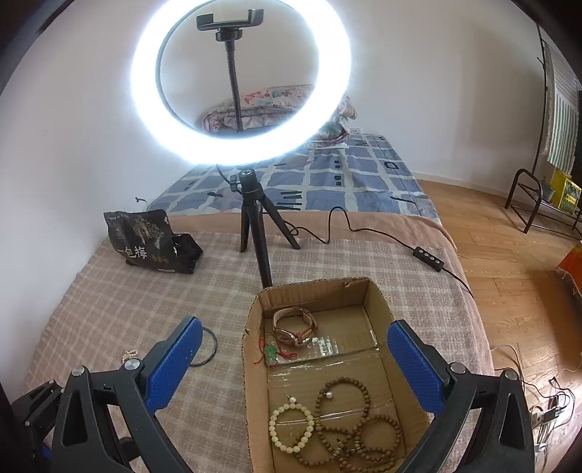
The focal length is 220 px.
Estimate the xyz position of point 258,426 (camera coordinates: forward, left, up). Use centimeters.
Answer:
(18.2, 3.6, -18.4)

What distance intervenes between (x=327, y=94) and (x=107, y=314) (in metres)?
0.54

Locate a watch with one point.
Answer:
(293,326)

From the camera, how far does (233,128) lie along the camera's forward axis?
0.96 m

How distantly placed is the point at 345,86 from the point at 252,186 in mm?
185

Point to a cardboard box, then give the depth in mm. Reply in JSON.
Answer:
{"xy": [255, 408], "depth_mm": 195}

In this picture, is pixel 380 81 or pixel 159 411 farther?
pixel 380 81

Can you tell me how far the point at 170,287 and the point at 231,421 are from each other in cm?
28.1

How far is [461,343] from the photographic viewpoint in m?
0.25

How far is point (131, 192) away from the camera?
648 millimetres

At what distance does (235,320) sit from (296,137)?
27.6cm

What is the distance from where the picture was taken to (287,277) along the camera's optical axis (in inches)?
15.51

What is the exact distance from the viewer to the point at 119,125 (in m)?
0.51

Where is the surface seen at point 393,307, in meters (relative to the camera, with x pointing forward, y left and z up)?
(0.324, -0.160, -0.087)

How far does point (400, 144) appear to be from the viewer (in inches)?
51.62

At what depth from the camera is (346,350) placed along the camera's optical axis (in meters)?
0.28

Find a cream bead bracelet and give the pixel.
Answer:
(291, 426)

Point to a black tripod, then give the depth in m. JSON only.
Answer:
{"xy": [255, 218], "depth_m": 0.328}

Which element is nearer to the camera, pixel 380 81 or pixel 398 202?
pixel 398 202

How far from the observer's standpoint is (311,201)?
0.61 m

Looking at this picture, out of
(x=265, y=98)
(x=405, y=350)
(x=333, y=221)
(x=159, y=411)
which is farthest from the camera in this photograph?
(x=265, y=98)

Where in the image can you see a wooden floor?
[509, 262]
